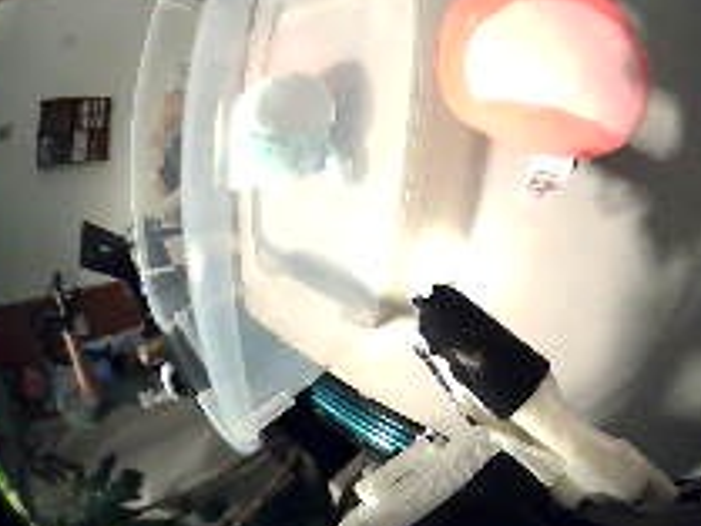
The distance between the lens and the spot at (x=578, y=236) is 14 cm.
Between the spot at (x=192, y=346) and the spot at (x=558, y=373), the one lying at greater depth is the spot at (x=192, y=346).
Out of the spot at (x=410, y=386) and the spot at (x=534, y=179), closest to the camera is the spot at (x=534, y=179).
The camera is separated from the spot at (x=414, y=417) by 29 cm.
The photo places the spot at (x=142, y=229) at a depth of 28 cm.
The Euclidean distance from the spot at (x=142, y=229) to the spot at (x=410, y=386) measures 38 cm.
